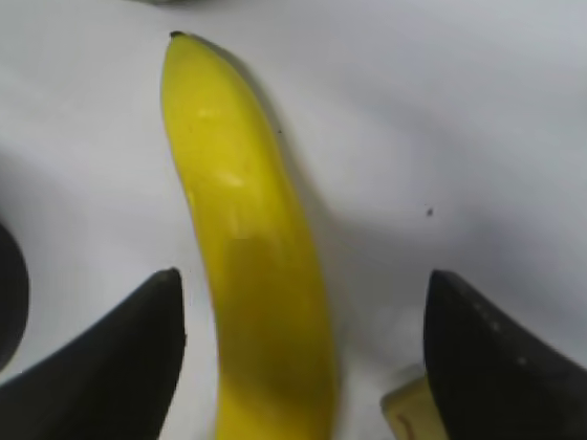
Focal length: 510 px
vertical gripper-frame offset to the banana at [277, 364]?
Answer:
3.1 cm down.
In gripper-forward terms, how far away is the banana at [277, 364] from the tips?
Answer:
2.1 cm.
